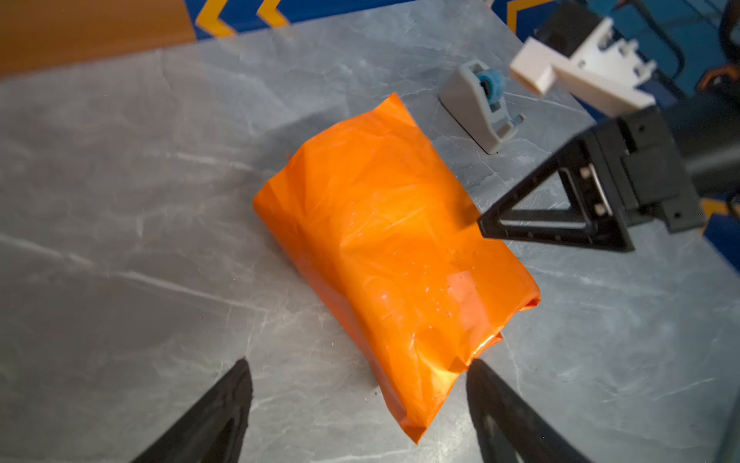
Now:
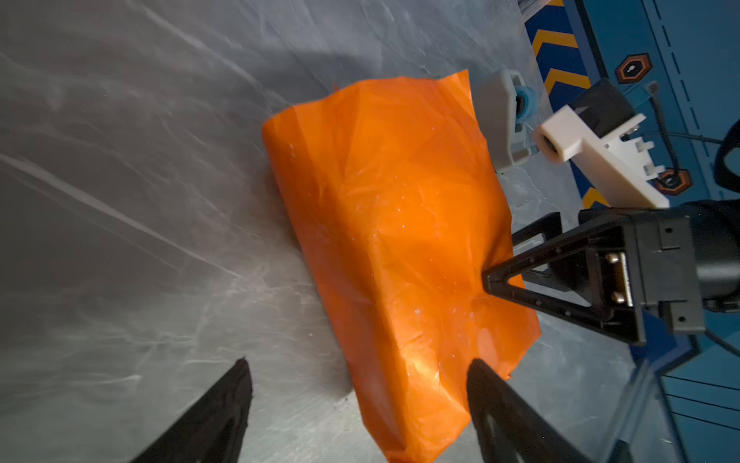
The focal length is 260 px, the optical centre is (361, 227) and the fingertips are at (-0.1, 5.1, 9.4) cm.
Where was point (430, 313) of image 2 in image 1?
[398, 295]
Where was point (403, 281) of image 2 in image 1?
[367, 275]
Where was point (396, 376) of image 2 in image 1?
[380, 353]
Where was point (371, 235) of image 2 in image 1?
[332, 249]
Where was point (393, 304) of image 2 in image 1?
[360, 296]
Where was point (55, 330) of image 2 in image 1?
[161, 371]
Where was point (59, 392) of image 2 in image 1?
[170, 411]
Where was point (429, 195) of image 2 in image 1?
[379, 204]
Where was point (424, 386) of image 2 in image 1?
[403, 355]
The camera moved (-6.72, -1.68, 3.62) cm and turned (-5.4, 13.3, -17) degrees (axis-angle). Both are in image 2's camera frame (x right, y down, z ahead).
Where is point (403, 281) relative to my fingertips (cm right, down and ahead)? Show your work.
In image 1: (367, 275)
Lens distortion: small
With the camera's turn undone = (367, 275) rotated by (5.4, -13.3, 17) degrees = (296, 242)
Shift in x = 296 - 403 = -107 px
Pixels from centre = 296 - 361 = -65 px
Depth = (focal length * move right - pixels from centre * move ahead) / shift = (260 * (-6.72) - (-65) * 3.62) / (-107) = (-1747.2 - (-235.3)) / (-107) = -1511.9 / (-107) = 14.1 cm
Right of the camera = (x - centre x) * depth / focal length = (403 - 361) * 14.1 / 260 = 2.3 cm
Down from the camera = (y - centre y) * depth / focal length = (281 - 227) * 14.1 / 260 = 2.9 cm
Offset = (right, down, depth) - fingertips = (2.3, 2.9, 14.1) - (-0.1, 5.1, 9.4) = (2.4, -2.2, 4.7) cm
Between the fingers? no
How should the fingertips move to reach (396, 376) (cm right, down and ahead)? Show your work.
In image 1: (380, 353)
Lens distortion: small
With the camera's turn undone = (380, 353) rotated by (5.4, -13.3, 17) degrees = (287, 318)
Shift in x = 287 - 396 = -109 px
Pixels from centre = 287 - 361 = -74 px
Depth = (focal length * move right - pixels from centre * move ahead) / shift = (260 * (-6.72) - (-74) * 3.62) / (-109) = (-1747.2 - (-267.88)) / (-109) = -1479.32 / (-109) = 13.6 cm
Right of the camera ≈ 1.9 cm
Down from the camera ≈ 7.3 cm
Offset = (right, down, depth) - fingertips = (1.9, 7.3, 13.6) - (-0.1, 5.1, 9.4) = (2.0, 2.2, 4.2) cm
Between the fingers? no
